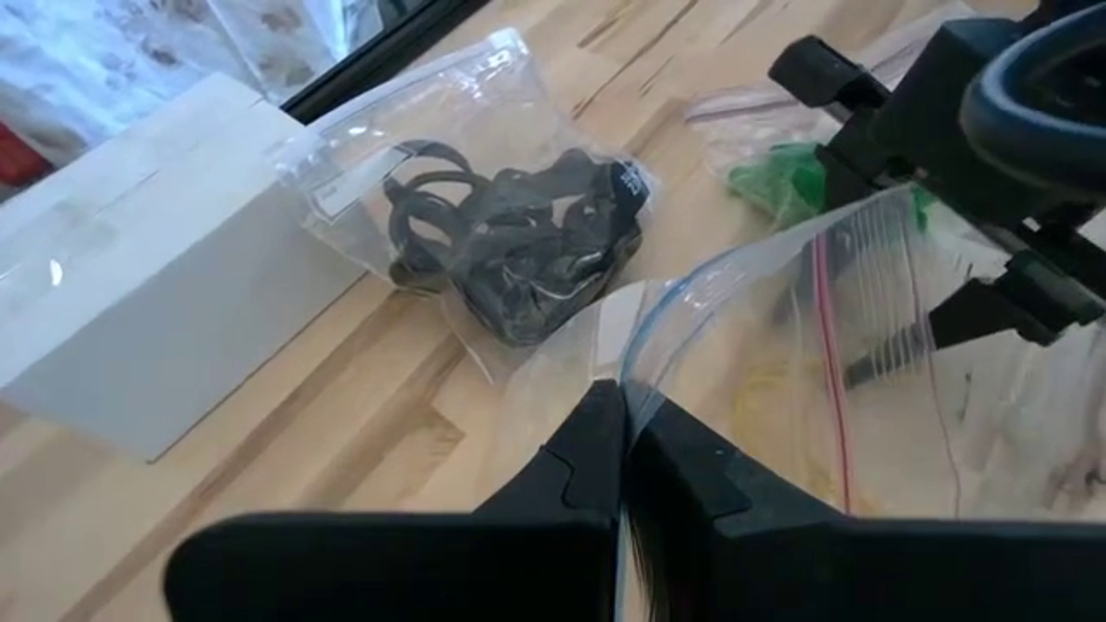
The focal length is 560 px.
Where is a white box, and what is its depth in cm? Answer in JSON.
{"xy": [166, 273], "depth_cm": 22.3}
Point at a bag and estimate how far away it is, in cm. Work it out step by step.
Location: (467, 197)
Edges: (375, 90), (578, 309)
Span in the image = √((578 − 375)² + (309 − 90)²) = 299 px
Real span ≈ 14.5 cm
Distance from the camera = focal length × real span ÷ span in the image = 560 × 14.5 ÷ 299 = 27.2 cm
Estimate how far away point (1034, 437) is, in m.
0.22
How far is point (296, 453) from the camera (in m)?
0.26
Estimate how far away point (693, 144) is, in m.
0.33
